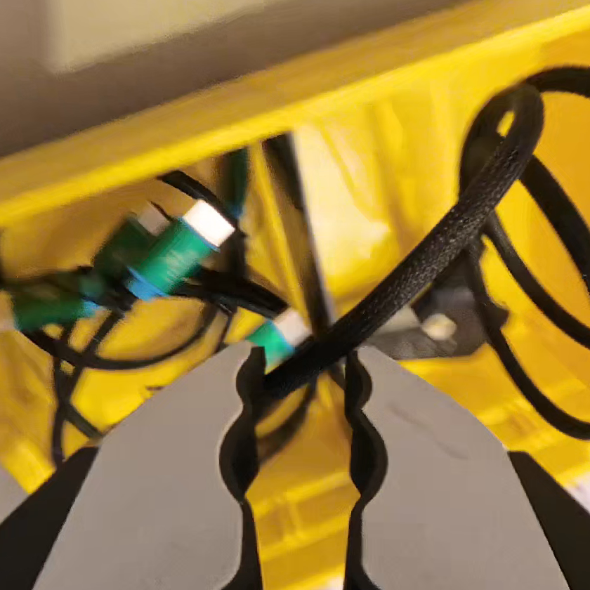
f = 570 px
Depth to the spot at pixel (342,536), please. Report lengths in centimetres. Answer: 26.8 cm.
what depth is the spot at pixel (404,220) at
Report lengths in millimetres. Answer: 290 mm.
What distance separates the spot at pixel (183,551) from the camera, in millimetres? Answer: 72 mm.
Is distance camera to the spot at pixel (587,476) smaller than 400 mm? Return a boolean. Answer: False
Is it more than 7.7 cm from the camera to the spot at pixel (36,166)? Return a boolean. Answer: True
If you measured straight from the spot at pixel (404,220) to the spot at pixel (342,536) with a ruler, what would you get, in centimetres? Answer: 16.2 cm.
